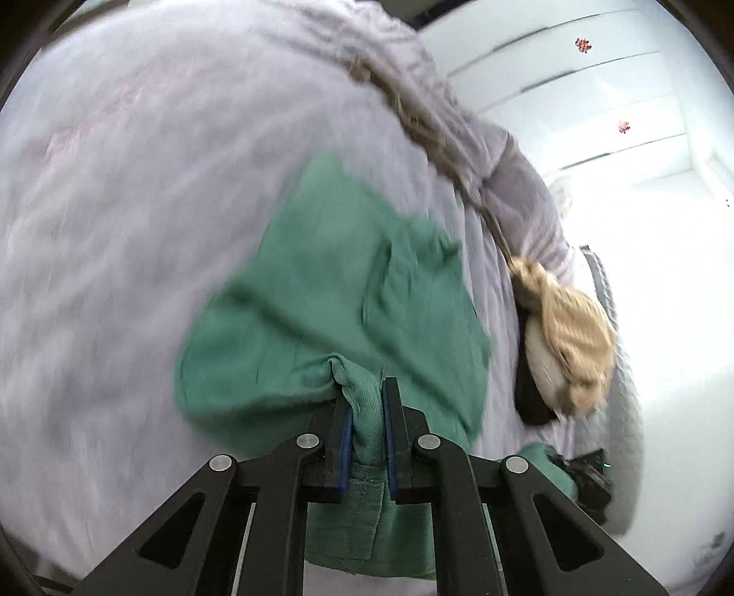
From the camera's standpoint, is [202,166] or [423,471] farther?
[202,166]

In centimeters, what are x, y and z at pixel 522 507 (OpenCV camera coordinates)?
(3.7, 4.6, 4.7)

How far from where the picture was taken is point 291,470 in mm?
63

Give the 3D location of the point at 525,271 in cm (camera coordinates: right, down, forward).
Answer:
(54.9, -13.5, 85.8)

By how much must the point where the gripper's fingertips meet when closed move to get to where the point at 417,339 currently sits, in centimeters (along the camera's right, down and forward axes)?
(7.8, 0.8, 29.0)

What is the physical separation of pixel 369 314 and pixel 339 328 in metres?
0.06

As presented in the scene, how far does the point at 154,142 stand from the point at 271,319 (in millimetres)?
235

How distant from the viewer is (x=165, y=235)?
205 mm

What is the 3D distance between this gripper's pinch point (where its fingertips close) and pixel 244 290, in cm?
15.7

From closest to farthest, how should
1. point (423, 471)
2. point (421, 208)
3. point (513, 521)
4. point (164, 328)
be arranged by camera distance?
1. point (513, 521)
2. point (423, 471)
3. point (164, 328)
4. point (421, 208)

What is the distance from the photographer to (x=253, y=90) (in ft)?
0.93

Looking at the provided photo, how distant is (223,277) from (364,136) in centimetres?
36.8

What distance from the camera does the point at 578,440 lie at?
93.8 centimetres

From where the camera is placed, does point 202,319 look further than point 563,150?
No

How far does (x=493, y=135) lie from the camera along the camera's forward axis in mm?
805

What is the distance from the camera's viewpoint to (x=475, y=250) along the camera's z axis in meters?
0.67

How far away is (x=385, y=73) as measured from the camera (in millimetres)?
507

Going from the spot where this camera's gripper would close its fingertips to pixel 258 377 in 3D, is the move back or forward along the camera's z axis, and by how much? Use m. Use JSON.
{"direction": "forward", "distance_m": 0.100}

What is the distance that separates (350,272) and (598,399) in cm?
87.9

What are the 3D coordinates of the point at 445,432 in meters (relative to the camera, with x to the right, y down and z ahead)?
(0.131, 0.203, 0.428)

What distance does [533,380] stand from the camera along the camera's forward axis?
29.08 inches

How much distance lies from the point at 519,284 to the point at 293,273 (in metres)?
0.78

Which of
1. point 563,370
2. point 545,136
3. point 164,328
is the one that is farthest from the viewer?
point 545,136

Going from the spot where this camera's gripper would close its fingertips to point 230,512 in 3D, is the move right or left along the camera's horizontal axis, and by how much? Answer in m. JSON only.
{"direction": "left", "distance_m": 0.033}

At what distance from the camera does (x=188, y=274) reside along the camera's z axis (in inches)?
8.59

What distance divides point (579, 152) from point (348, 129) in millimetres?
2056
